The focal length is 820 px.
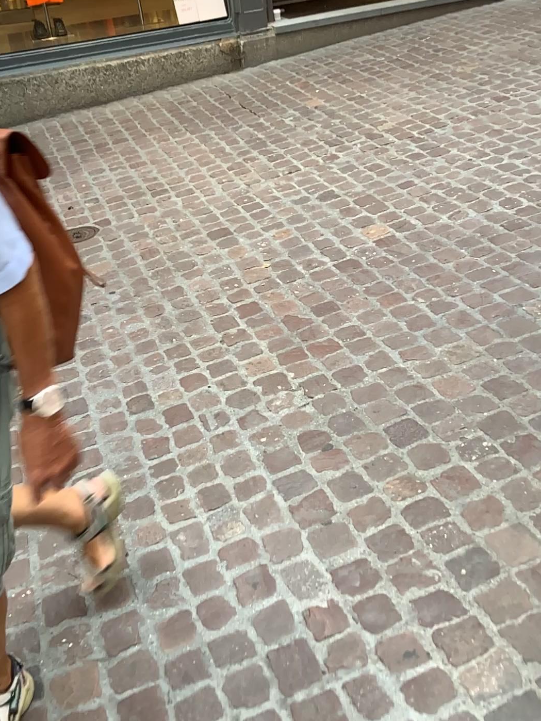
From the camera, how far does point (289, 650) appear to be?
5.46 feet

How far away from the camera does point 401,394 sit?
7.63 feet

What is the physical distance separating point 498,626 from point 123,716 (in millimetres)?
734

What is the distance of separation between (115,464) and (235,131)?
9.64 feet

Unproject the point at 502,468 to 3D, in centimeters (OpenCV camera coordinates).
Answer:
(56, 26, 199)

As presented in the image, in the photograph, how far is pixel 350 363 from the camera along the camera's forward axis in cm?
251

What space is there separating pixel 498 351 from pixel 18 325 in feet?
5.22

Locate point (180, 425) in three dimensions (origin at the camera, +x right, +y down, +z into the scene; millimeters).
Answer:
(-257, 186, 2383)

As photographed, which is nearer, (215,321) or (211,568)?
(211,568)

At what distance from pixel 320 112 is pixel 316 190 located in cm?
120

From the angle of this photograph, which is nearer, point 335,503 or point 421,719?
point 421,719

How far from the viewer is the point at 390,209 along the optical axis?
3.47 meters

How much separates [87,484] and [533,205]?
2.23 m

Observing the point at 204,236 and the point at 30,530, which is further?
the point at 204,236

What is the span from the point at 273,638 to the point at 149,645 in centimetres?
26

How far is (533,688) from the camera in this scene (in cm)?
150

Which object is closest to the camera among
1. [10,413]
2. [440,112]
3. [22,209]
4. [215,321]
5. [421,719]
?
[22,209]

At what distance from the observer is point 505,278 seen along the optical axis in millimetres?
2791

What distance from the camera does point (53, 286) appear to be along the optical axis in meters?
1.28

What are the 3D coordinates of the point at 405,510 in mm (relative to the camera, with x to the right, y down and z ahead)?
(313, 348, 1932)

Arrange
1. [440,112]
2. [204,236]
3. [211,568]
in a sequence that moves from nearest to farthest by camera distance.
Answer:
1. [211,568]
2. [204,236]
3. [440,112]

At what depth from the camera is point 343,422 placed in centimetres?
227

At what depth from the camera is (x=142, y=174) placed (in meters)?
4.34
